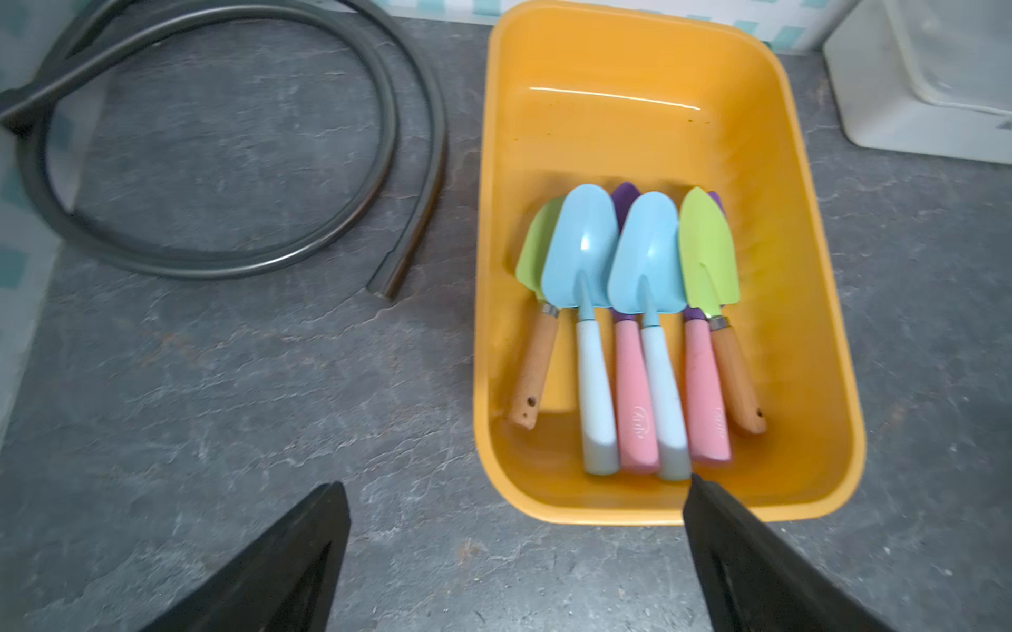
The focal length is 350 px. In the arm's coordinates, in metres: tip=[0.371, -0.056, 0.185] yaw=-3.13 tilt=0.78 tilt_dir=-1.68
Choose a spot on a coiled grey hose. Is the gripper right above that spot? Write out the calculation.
Coiled grey hose: pixel (389, 129)
Where the gripper would land: (488, 465)
Error right in the picture ~ -0.086 m
Error up in the picture ~ 0.245 m
Picture right, in the arm's axes = (cos(yaw), sin(yaw)) = (cos(-3.13), sin(-3.13)) = (-1.000, -0.012)
Picture up, in the arm's axes = (-sin(yaw), cos(yaw)) = (0.012, -1.000)
Move = error right * picture right + error up * picture up = -0.086 * (-1.000, -0.012) + 0.245 * (0.012, -1.000) = (0.089, -0.244) m
Target = tip + move = (0.371, -0.056) + (0.089, -0.244) = (0.460, -0.300) m
Length of the move = sqrt(0.089**2 + (-0.244)**2) = 0.260 m
Lined up (within 0.02 m)? 0.260 >= 0.02, so no
